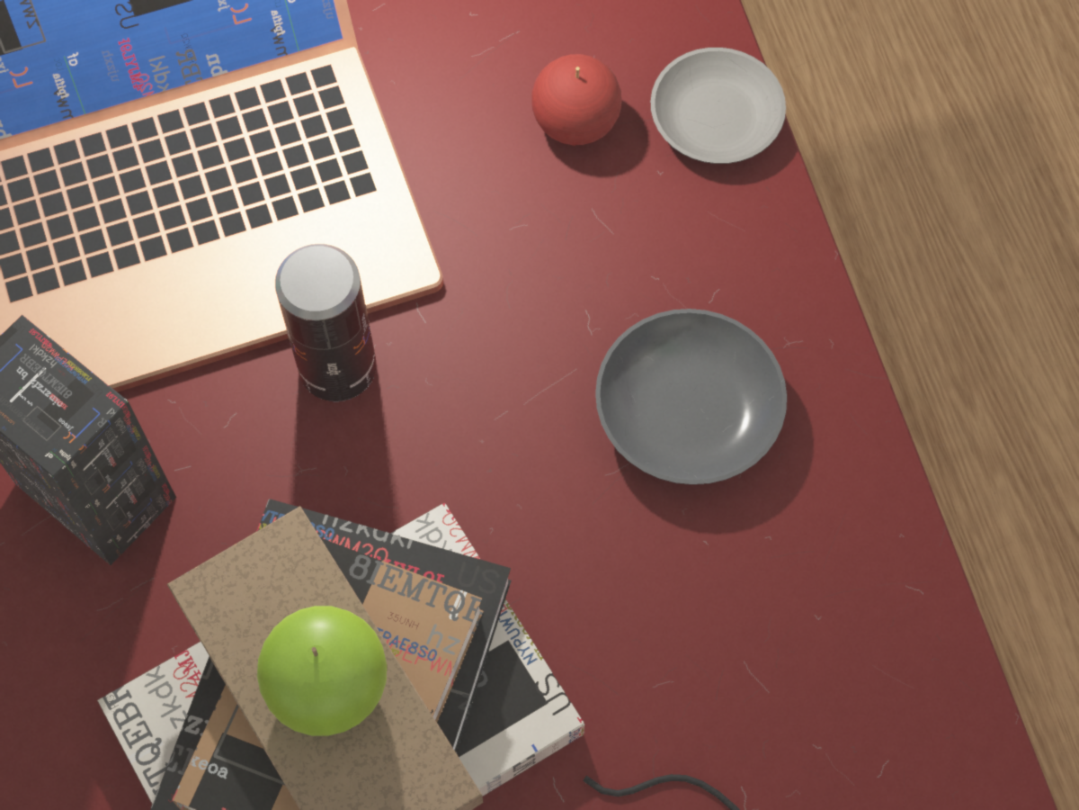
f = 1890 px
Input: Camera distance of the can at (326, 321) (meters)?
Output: Approximately 1.2 metres.
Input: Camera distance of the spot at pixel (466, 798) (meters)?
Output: Approximately 1.1 metres.
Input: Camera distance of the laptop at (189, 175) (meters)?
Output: Approximately 1.3 metres.
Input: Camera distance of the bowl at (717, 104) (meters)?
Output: Approximately 1.4 metres.
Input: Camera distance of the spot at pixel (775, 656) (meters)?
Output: Approximately 1.2 metres.
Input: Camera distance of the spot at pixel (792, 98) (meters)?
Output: Approximately 2.3 metres.
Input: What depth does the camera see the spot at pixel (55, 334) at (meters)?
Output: Approximately 1.3 metres.
